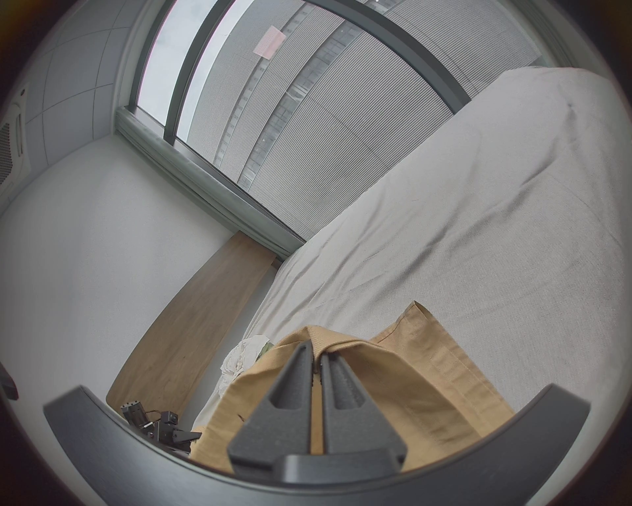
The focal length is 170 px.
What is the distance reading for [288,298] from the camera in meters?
0.704

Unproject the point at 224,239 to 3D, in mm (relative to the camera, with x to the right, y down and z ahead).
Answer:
(-710, -115, 1236)

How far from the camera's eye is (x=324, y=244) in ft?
2.695

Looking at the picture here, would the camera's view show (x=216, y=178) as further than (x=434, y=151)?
Yes

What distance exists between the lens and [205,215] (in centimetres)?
122.7

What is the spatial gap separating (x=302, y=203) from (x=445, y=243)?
1.034 metres

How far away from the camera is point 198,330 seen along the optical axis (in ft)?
2.621

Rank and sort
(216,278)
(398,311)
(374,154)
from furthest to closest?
(216,278) → (374,154) → (398,311)

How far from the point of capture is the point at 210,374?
70.6 cm

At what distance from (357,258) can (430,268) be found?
0.770 feet

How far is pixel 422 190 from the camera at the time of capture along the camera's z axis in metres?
0.396

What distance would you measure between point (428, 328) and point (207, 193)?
1.414 m

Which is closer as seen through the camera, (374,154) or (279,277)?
(374,154)

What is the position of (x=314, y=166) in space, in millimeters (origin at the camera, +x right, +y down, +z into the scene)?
(0, -547, 991)

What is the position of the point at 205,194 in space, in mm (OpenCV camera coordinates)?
(-816, -442, 1102)

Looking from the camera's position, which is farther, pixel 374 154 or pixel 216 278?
pixel 216 278

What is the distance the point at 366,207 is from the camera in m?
0.682

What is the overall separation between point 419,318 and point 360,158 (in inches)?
37.21

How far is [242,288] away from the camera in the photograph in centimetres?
107.8

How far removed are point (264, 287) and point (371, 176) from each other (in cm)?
101.6

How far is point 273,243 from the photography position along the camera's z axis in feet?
4.255

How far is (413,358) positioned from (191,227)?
1444mm

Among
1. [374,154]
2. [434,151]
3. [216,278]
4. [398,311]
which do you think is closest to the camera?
[398,311]
